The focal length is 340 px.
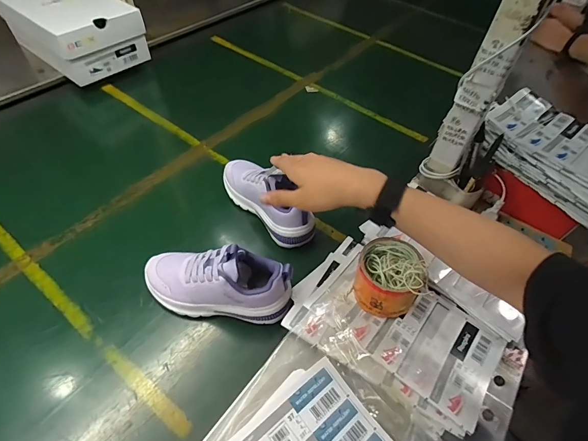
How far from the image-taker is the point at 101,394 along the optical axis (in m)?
0.490

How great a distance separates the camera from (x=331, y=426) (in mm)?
377

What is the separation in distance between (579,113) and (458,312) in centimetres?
82.0

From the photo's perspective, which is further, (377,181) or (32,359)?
(32,359)

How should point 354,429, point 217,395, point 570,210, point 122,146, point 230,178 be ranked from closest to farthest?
point 354,429
point 217,395
point 570,210
point 230,178
point 122,146

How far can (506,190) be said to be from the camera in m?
0.550

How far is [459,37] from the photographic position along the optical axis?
117.9cm

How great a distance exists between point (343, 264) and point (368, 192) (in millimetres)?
161

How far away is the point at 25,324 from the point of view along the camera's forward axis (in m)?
0.491

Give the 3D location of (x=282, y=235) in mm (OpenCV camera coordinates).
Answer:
(-17, 24, 544)

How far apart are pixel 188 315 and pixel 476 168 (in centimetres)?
49.2

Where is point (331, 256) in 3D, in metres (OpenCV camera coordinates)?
(0.057, 0.055, 0.518)

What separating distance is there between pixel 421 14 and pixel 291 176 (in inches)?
45.51

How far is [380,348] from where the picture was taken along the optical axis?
425 millimetres

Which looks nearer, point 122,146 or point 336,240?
point 336,240

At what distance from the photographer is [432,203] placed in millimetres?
350

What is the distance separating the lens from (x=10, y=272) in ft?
1.679

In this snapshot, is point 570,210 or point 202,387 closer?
point 202,387

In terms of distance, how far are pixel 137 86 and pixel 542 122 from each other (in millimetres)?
905

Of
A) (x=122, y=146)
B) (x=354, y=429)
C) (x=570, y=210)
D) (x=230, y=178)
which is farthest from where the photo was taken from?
(x=122, y=146)

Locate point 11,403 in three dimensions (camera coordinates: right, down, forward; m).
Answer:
(-0.355, 0.231, 0.443)

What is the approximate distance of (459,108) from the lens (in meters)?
0.472

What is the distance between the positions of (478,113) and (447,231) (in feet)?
0.726
